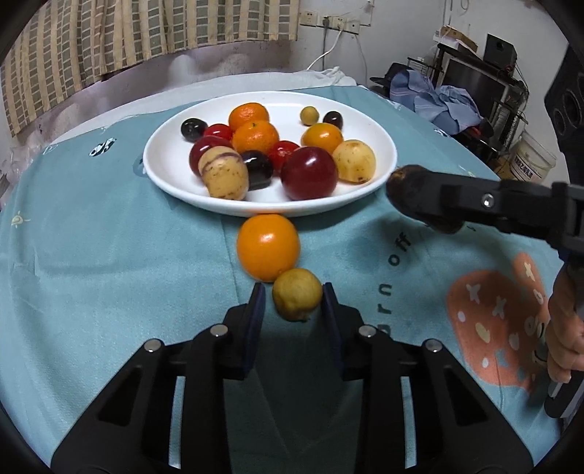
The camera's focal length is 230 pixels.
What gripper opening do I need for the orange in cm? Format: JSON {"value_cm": 3.5}
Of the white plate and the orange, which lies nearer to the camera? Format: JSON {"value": "orange"}
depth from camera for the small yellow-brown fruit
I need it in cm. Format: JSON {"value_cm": 10.3}
